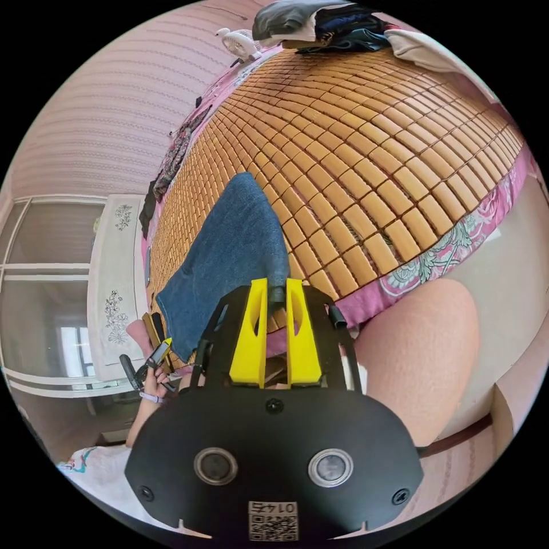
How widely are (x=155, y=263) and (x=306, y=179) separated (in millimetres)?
1094

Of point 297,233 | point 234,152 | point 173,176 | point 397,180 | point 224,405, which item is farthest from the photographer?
point 173,176

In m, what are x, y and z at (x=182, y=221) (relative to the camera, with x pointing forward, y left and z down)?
(0.558, 0.376, -0.236)

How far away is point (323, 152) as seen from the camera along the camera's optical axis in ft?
0.62

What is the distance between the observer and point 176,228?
1.963 feet

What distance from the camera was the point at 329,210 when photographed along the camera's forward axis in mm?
191

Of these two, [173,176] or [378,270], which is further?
[173,176]

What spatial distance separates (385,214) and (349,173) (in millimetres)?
74

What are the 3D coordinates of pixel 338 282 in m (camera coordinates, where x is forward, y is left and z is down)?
(0.186, -0.078, 0.003)

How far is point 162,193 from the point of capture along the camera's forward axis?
2.806 feet

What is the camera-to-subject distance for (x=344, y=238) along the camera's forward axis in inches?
7.07

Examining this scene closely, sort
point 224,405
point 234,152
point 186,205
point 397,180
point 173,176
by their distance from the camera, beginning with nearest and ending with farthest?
point 224,405 → point 397,180 → point 234,152 → point 186,205 → point 173,176

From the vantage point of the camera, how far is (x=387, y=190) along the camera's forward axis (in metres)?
0.14

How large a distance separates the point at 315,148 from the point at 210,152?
1.495 feet

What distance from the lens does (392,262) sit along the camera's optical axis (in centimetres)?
14.6

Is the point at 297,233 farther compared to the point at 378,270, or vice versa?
the point at 297,233

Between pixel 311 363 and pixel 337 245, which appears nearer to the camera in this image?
pixel 311 363

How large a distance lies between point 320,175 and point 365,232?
0.11 m

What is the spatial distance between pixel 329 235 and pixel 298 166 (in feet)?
0.43

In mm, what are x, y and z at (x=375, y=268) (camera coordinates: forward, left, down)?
(158, -113, -12)

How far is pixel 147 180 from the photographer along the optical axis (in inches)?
57.14

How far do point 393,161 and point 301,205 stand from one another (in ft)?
0.46

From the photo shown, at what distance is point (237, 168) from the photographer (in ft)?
1.05
